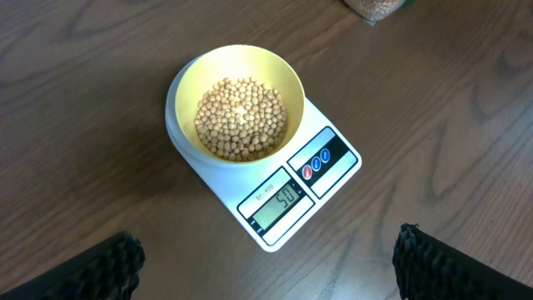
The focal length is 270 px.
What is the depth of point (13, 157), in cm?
29.9
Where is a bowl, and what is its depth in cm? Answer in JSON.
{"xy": [234, 62], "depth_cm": 28.1}
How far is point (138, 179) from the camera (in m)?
0.30
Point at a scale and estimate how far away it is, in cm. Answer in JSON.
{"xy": [272, 191], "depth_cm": 29.0}
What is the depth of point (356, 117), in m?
0.35
